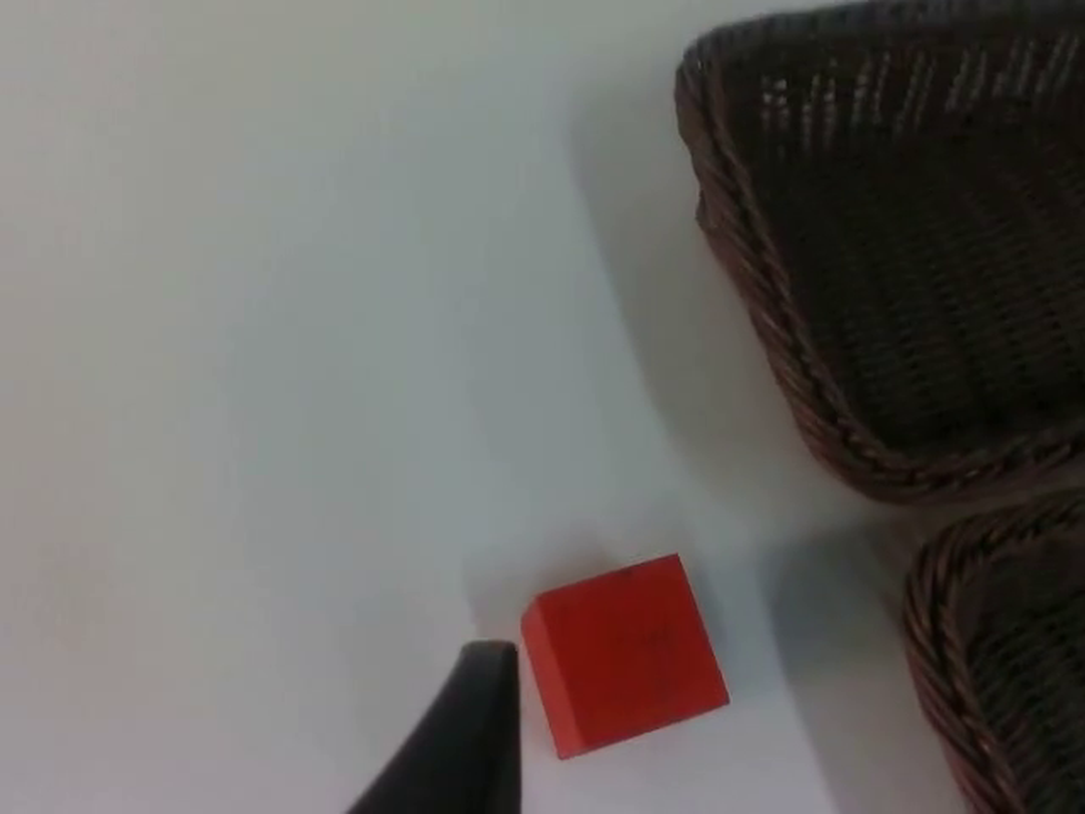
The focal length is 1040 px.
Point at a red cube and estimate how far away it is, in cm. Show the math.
Location: (619, 652)
Endpoints: (538, 681), (702, 627)
Size in pixels = sqrt((702 - 538)^2 + (681 - 627)^2) = 173 px
Real size ≈ 5.7 cm
Distance = focal length * real size / size in pixels = 1040 * 5.7 / 173 = 34.3 cm
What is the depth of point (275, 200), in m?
0.409
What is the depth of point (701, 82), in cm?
37.1
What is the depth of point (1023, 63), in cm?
43.5
